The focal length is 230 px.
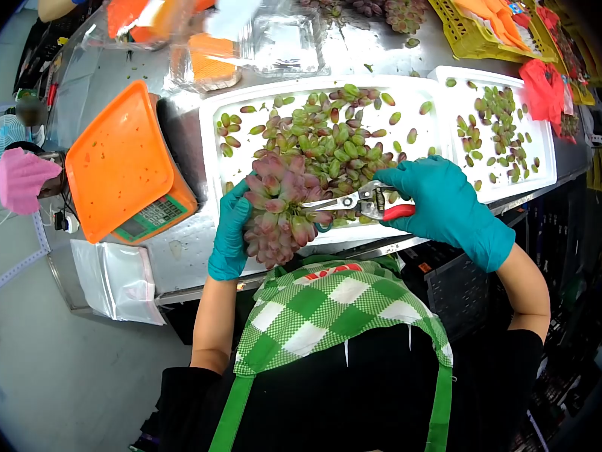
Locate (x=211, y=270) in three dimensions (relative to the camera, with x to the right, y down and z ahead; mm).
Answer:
(-124, 62, 301)

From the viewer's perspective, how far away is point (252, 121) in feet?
1.29

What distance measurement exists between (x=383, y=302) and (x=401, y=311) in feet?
0.08

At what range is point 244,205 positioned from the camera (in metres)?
0.23

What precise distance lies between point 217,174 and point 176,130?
0.538 feet

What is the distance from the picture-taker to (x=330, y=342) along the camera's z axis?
0.16m

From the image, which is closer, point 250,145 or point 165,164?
point 165,164

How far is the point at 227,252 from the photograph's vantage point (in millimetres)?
294

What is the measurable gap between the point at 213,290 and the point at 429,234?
28.7cm

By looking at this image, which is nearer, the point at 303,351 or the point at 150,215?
the point at 303,351

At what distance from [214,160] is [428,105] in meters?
0.43

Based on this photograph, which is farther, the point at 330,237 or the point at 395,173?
the point at 330,237

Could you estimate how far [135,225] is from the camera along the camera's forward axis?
1.331 feet

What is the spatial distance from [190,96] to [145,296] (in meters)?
0.51

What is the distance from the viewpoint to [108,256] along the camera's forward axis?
0.47 m

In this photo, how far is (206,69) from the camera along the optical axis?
1.145ft

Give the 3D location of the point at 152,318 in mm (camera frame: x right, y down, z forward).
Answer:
(-424, 264, 525)

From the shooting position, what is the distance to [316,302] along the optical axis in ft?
0.66

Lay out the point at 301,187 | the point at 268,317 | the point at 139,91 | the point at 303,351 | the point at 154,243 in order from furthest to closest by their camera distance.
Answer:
the point at 154,243 → the point at 139,91 → the point at 301,187 → the point at 268,317 → the point at 303,351

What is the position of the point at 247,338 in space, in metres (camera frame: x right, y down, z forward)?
(-0.048, 0.102, 0.189)

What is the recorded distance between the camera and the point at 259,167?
0.25 meters

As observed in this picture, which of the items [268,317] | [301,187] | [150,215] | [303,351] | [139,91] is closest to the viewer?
[303,351]

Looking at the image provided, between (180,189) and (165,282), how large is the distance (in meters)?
0.27
